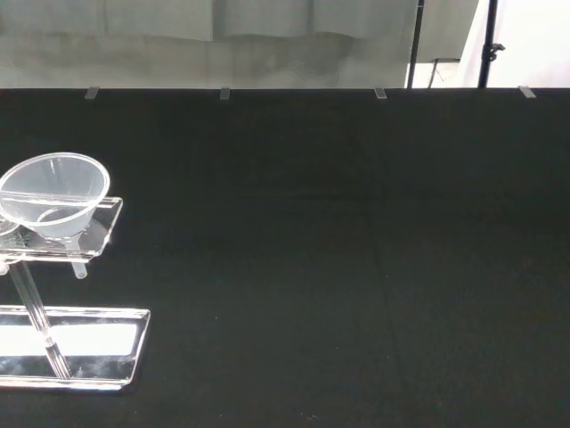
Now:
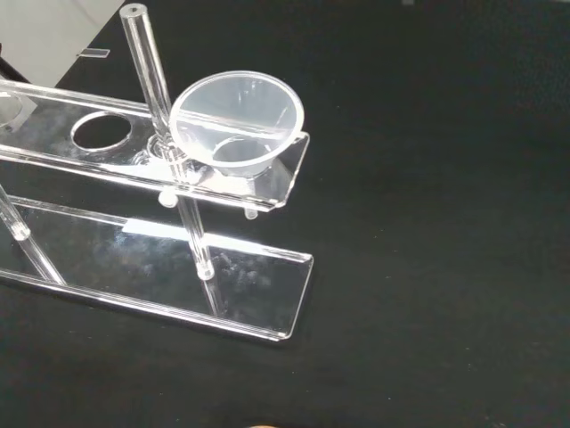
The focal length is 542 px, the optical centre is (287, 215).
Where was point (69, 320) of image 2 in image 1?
out of view
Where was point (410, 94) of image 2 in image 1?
[227, 170]
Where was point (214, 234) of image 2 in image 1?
[54, 307]
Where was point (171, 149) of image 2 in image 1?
[0, 223]
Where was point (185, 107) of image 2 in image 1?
[9, 188]
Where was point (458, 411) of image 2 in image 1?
[277, 412]
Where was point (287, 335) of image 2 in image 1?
[128, 381]
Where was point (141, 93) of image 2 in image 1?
out of view
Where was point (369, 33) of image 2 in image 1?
[190, 125]
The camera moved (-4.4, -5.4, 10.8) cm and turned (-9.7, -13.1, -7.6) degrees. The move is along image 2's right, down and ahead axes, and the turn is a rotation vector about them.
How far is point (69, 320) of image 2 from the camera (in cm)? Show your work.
Match in image 1: out of view, so can't triangulate
Estimated depth ~ 52.1 cm
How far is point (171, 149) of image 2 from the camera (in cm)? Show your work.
Match in image 1: (0, 223)
Lens distortion: small
With the camera's turn undone = (0, 223) rotated by (9.7, 13.1, 7.6) degrees = (148, 106)
Parallax in y = 106 - 149 = -43 px
Pixels from centre = 106 - 215 = -109 px
Depth = (focal length * move down - pixels from centre * move ahead) / parallax = (542 * (-5.4) - (-109) * 10.8) / (-43) = (-2926.8 - (-1177.2)) / (-43) = -1749.6 / (-43) = 40.7 cm
